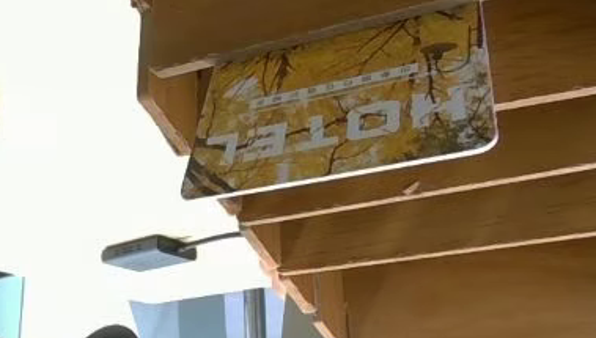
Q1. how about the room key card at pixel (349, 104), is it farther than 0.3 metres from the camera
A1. no

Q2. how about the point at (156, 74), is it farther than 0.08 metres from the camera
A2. yes

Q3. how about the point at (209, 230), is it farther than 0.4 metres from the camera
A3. yes

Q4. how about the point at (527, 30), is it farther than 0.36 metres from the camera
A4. no

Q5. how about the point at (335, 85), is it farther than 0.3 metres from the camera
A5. no

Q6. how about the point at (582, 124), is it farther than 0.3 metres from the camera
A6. no

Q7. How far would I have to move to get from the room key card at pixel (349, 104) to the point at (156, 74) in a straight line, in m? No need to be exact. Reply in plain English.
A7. That's roughly 0.05 metres.

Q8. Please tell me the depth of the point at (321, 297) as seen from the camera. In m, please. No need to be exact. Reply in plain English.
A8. The depth is 0.23 metres.

